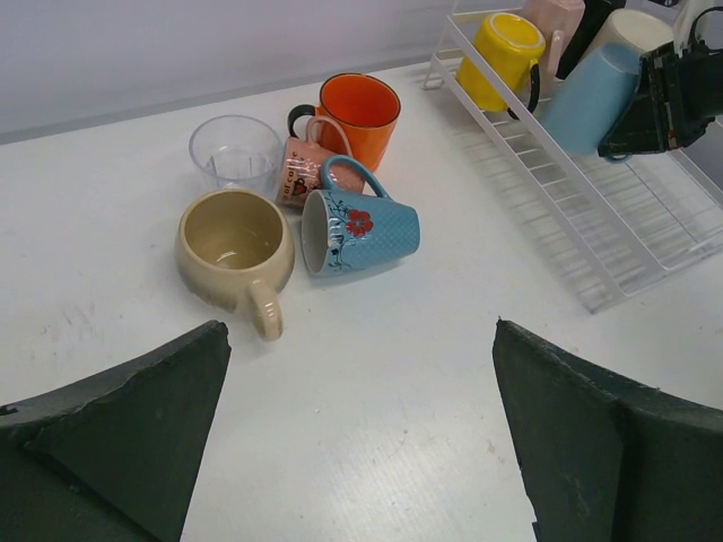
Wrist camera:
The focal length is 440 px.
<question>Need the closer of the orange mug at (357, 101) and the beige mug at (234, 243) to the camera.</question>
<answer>beige mug</answer>
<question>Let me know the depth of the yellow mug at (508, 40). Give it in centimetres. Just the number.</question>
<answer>51</answer>
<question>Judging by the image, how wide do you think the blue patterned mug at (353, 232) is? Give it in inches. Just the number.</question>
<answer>4</answer>
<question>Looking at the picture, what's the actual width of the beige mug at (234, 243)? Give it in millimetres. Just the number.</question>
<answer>93</answer>
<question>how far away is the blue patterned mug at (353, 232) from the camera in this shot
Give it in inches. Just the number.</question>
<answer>16</answer>
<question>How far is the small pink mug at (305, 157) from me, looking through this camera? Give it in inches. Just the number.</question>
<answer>17</answer>
